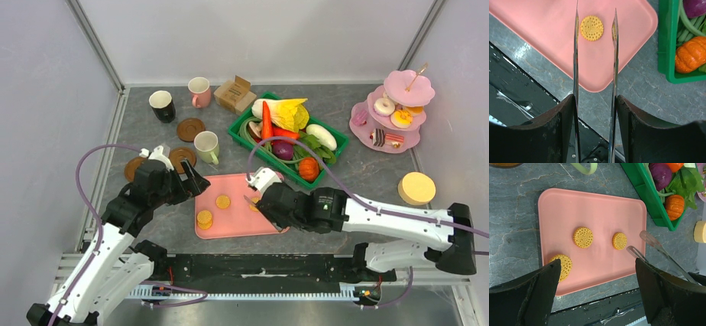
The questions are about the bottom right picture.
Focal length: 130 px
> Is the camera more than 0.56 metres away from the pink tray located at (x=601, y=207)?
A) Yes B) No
B
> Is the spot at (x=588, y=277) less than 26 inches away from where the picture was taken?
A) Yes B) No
A
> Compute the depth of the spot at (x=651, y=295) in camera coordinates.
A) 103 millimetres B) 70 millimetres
A
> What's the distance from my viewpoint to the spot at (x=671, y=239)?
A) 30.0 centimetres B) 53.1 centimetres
B
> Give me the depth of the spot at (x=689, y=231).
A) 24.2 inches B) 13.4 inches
A
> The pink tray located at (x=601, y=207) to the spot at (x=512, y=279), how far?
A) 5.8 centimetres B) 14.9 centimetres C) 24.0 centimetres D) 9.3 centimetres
C
